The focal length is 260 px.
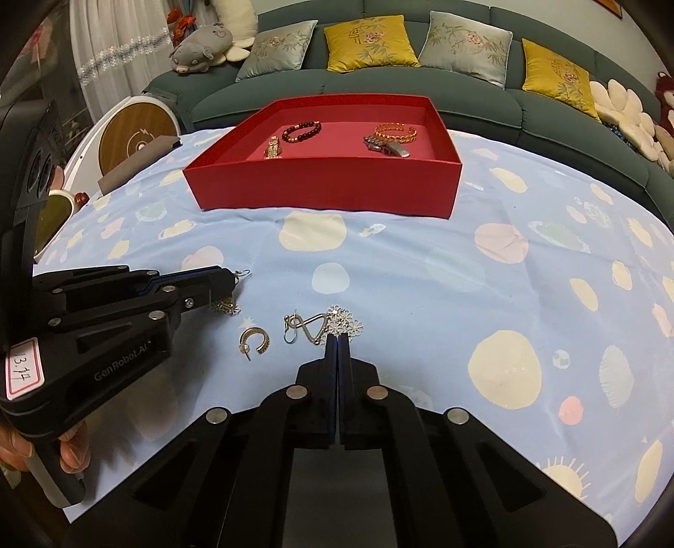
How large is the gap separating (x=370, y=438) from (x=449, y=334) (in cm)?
8.5

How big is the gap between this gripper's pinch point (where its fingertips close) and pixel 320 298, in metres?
0.035

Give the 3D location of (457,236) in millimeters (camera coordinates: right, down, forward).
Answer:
(89, -27, 177)

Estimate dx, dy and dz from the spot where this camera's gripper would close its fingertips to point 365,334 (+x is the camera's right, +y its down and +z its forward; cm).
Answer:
(1.4, -0.3, 0.8)

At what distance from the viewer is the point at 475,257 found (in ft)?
0.535

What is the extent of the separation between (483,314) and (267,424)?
5.12 inches

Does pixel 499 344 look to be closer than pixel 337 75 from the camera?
Yes

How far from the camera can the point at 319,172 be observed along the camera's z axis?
0.180m

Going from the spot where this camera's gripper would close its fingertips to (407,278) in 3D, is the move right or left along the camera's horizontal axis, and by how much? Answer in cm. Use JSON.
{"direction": "right", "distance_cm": 4.3}

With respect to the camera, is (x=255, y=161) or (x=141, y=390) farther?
(x=255, y=161)

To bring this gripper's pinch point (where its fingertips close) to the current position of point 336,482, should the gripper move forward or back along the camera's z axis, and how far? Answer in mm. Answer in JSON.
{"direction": "back", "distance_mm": 40}

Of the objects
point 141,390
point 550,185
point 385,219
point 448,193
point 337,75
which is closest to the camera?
point 141,390

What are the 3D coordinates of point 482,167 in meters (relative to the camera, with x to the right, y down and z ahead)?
(0.164, -0.120, 0.243)

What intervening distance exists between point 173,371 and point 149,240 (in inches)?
6.37

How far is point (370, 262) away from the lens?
0.553ft

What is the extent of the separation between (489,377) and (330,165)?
168mm

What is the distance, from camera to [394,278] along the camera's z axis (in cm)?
15.8

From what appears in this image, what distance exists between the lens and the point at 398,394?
0.076 meters

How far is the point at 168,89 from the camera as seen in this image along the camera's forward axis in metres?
0.846

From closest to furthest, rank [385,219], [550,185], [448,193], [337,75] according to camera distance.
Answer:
[448,193] → [385,219] → [550,185] → [337,75]

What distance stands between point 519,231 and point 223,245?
24.5 cm

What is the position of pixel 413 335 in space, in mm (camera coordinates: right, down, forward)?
(41, 33, 133)

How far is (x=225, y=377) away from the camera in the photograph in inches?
4.98

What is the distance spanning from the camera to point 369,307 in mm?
148

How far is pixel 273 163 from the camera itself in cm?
18.0

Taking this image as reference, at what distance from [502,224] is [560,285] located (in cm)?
7.1
